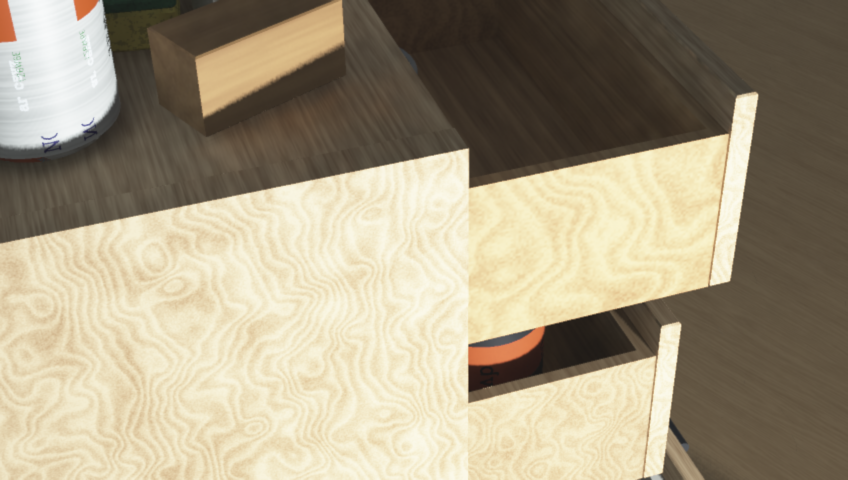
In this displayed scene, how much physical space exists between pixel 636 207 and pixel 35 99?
29.6cm

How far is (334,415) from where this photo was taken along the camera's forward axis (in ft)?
2.146

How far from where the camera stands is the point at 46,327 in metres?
0.569

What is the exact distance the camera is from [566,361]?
2.859ft

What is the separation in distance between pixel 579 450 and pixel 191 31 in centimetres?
33.9

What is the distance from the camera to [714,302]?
263.4cm

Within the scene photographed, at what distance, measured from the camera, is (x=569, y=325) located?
85.1cm

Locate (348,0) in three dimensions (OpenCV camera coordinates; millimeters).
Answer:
(-39, -124, 702)

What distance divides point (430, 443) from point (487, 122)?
0.252 meters

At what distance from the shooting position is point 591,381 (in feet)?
2.442

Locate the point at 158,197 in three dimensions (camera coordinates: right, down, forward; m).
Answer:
(-0.110, -0.018, 0.562)

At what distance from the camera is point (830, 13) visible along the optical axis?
357.1 centimetres

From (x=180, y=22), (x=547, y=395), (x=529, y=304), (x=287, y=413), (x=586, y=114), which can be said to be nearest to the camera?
(x=180, y=22)

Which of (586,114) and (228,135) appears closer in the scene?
(228,135)

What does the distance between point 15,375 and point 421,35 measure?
437 millimetres

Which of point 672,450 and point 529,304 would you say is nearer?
point 529,304

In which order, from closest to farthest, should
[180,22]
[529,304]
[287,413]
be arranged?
1. [180,22]
2. [287,413]
3. [529,304]

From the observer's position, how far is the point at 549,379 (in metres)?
0.736

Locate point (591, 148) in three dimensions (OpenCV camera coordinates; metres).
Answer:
(0.102, -0.056, 0.826)

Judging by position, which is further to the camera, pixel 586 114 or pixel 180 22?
pixel 586 114

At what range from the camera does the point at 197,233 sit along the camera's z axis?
56.7 centimetres

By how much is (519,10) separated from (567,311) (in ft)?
0.880

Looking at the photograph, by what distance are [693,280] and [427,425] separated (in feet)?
0.544
